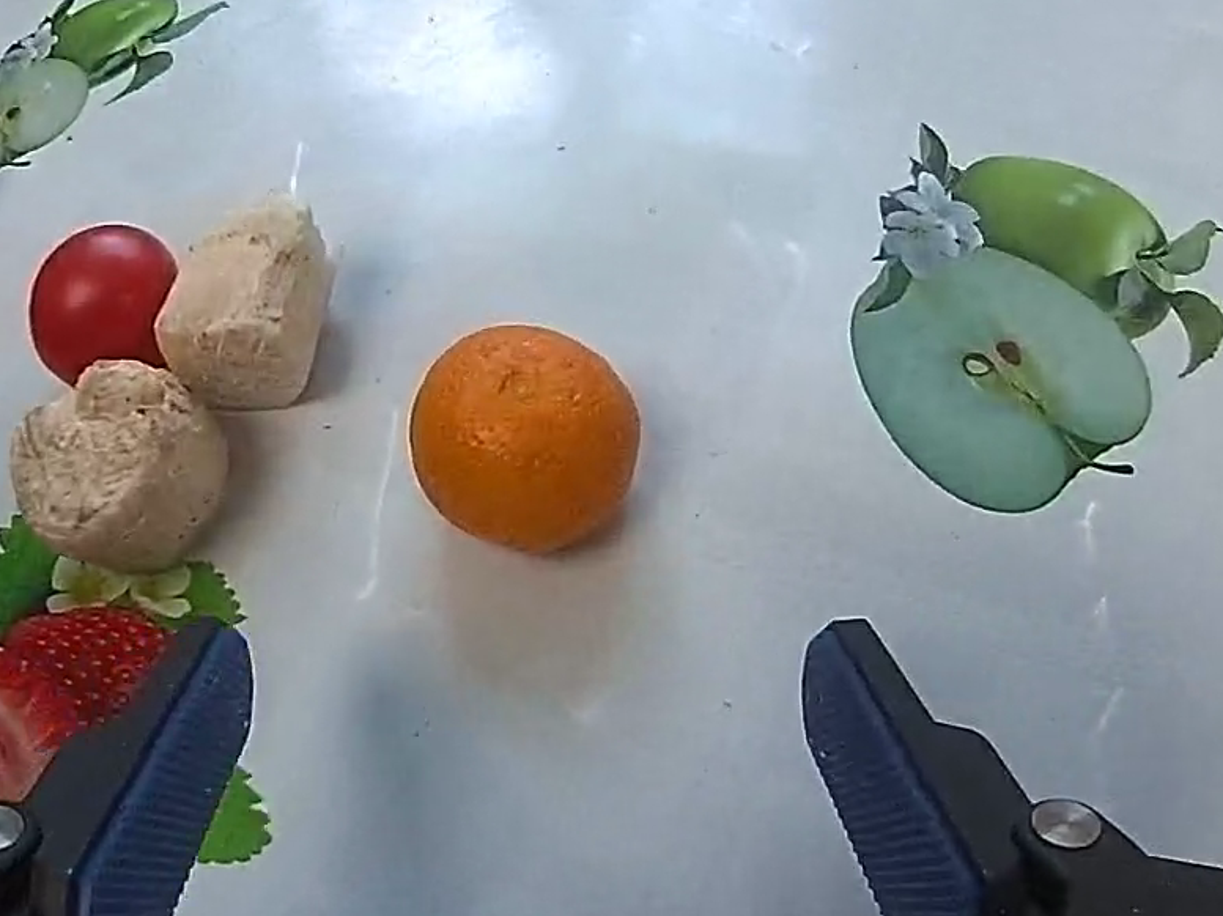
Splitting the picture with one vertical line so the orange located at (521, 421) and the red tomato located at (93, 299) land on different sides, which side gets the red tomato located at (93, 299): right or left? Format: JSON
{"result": "left"}
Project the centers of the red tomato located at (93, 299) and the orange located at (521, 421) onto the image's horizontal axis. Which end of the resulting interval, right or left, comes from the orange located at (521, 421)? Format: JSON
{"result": "right"}
